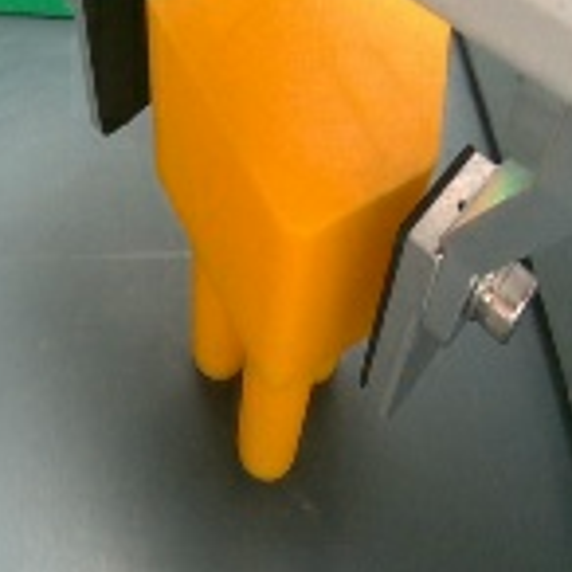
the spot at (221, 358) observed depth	7.5 in.
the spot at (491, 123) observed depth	10.7 in.
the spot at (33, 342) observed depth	8.0 in.
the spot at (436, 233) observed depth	4.5 in.
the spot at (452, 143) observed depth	10.8 in.
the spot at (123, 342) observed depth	8.2 in.
